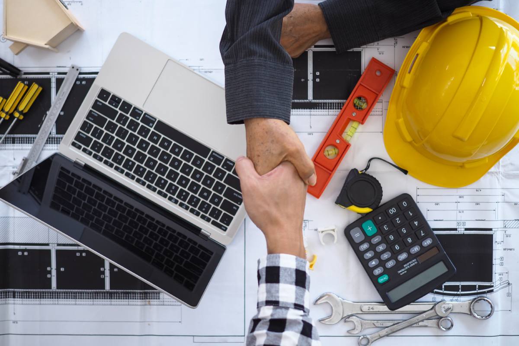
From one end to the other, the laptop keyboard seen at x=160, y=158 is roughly 27.7 centimeters.
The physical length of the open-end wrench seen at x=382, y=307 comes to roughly 29.6 centimeters.
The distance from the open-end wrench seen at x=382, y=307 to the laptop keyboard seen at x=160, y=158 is 43.3 centimeters.
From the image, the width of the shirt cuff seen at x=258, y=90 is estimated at 8.9 centimeters.
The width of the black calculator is 12.4 centimeters.
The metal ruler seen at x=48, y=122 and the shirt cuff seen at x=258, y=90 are 39.1 centimeters apart.
